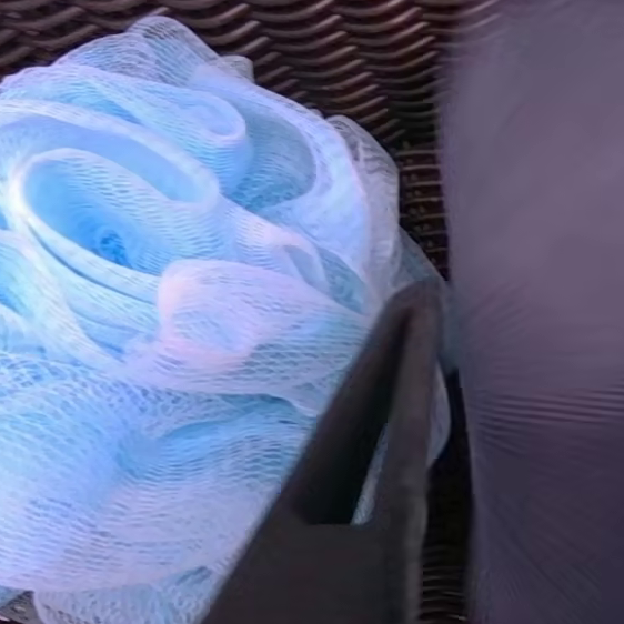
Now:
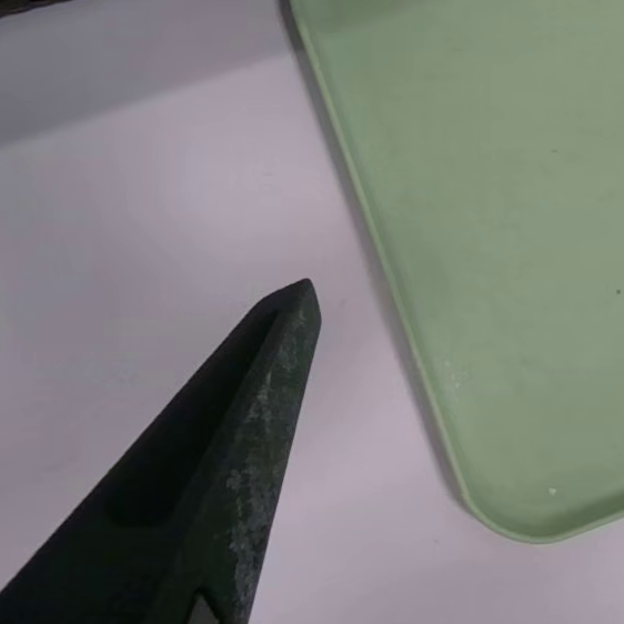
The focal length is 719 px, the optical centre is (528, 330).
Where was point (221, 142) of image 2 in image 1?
out of view
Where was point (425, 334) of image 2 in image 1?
out of view
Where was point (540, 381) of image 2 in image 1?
out of view
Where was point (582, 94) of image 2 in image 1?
out of view
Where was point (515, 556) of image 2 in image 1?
out of view
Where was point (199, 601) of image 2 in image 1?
on the gripper
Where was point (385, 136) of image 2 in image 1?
out of view
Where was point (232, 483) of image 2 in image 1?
on the gripper
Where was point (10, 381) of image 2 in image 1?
out of view
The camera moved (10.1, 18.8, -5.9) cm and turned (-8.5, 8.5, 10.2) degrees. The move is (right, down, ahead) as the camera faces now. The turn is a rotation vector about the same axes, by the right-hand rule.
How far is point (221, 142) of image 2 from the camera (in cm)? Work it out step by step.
Match in image 1: out of view, so can't triangulate
Depth by eye ≈ 29.4 cm
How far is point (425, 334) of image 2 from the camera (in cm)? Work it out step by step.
Match in image 1: out of view, so can't triangulate
Depth by eye ≈ 29.7 cm
